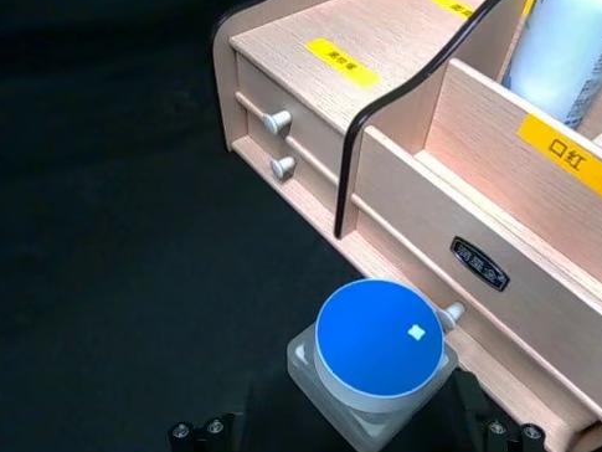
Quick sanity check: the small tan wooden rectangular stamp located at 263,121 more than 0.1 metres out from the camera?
No small tan wooden rectangular stamp in this image.
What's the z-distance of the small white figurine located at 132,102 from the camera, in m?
Not found.
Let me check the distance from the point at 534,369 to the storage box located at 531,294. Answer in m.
About 0.050 metres.
